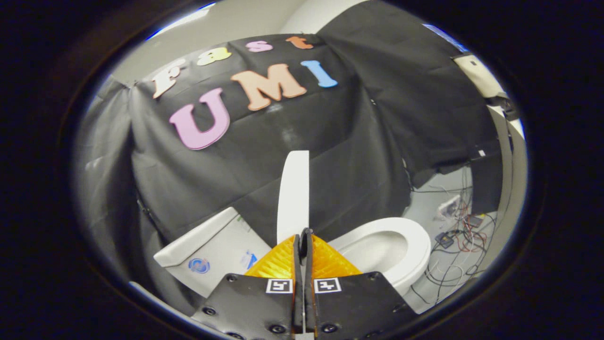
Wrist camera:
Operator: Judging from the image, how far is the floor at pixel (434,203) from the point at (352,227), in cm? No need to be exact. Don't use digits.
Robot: Sixty-one centimetres.
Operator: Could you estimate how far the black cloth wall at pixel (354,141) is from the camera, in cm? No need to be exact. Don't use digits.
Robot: Eighty-seven centimetres.
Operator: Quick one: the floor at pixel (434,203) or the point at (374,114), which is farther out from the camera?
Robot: The point at (374,114).
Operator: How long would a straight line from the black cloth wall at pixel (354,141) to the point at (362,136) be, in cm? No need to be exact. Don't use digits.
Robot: Nine centimetres.
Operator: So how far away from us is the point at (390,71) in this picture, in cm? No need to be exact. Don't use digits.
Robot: Eighty-one centimetres.
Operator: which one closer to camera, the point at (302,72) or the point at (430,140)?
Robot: The point at (302,72).
